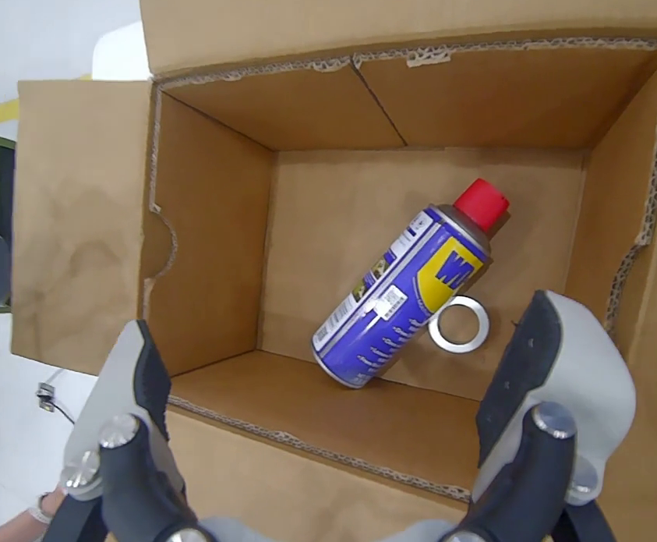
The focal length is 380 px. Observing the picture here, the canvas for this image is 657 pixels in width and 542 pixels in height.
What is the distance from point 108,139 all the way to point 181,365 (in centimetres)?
18.3

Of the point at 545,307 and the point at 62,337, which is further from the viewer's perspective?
the point at 62,337

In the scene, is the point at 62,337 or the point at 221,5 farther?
the point at 62,337

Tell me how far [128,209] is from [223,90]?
109 mm

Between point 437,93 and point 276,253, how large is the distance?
0.232 meters

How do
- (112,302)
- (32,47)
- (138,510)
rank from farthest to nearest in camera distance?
(32,47) → (112,302) → (138,510)

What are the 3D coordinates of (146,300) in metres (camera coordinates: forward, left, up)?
(0.284, 0.140, -0.023)

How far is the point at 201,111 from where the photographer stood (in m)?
0.312

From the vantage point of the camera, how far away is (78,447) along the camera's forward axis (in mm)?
82

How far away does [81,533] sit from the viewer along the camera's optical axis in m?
0.070

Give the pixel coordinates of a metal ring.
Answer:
(460, 324)

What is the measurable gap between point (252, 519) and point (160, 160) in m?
0.255

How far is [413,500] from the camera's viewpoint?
0.190 metres

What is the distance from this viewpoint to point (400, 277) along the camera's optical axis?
285 mm

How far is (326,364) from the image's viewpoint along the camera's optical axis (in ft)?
1.020

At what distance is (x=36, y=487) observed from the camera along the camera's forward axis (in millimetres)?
1594

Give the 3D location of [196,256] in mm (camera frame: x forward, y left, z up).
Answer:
(322, 115, 11)

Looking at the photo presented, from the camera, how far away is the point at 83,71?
164.0 centimetres
